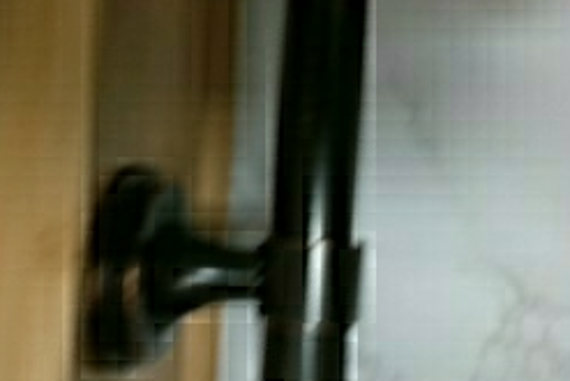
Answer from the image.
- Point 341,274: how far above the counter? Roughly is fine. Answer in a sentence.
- Its height is 9 centimeters.
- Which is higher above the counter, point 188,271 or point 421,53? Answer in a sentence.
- It's point 188,271.
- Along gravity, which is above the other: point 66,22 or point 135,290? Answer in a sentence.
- Point 66,22 is higher.
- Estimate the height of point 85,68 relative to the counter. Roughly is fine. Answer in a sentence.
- It's 13 centimeters up.
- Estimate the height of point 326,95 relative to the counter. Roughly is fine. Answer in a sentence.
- Its height is 9 centimeters.
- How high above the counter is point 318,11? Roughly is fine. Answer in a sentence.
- Its height is 9 centimeters.
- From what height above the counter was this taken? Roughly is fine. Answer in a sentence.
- It's 26 centimeters up.
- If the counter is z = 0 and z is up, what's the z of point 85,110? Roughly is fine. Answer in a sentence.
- It's 13 centimeters up.
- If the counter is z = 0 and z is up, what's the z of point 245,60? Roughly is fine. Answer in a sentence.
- It's 0 centimeters up.
